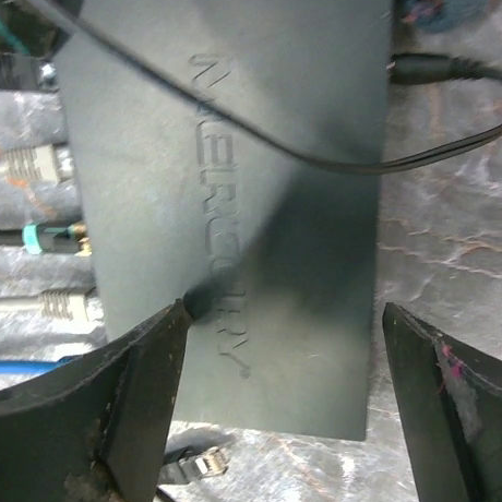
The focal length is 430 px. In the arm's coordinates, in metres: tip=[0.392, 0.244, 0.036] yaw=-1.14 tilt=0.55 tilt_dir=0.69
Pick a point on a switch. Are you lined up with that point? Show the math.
Switch: pixel (271, 189)
Going straight down, the gripper lands at: (285, 314)
Gap right in the image ~ -0.004 m
Gap up in the image ~ 0.045 m
Image right, in the arm's axes = (cos(yaw), sin(yaw)) = (cos(-1.14), sin(-1.14)) = (0.418, -0.909)
Image up, in the arm's axes = (-sin(yaw), cos(yaw)) = (0.909, 0.418)
Move = gap right * image right + gap up * image up = -0.004 * (0.418, -0.909) + 0.045 * (0.909, 0.418) = (0.039, 0.022) m
Target = tip + move = (0.392, 0.244) + (0.039, 0.022) = (0.431, 0.266) m
Distance to move = sqrt(0.039**2 + 0.022**2) = 0.045 m
Lined up (within 0.02 m)? 0.045 >= 0.02, so no
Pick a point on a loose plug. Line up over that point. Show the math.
Loose plug: pixel (200, 464)
Going straight down, the gripper lands at: (285, 314)
Gap right in the image ~ -0.044 m
Gap up in the image ~ -0.090 m
Image right, in the arm's axes = (cos(yaw), sin(yaw)) = (cos(-1.14), sin(-1.14)) = (0.418, -0.909)
Image up, in the arm's axes = (-sin(yaw), cos(yaw)) = (0.909, 0.418)
Move = gap right * image right + gap up * image up = -0.044 * (0.418, -0.909) + (-0.090) * (0.909, 0.418) = (-0.100, 0.002) m
Target = tip + move = (0.392, 0.244) + (-0.100, 0.002) = (0.292, 0.246) m
Distance to move = sqrt((-0.100)**2 + 0.002**2) = 0.100 m
Lined up before moving (within 0.02 m)? 0.100 >= 0.02, so no
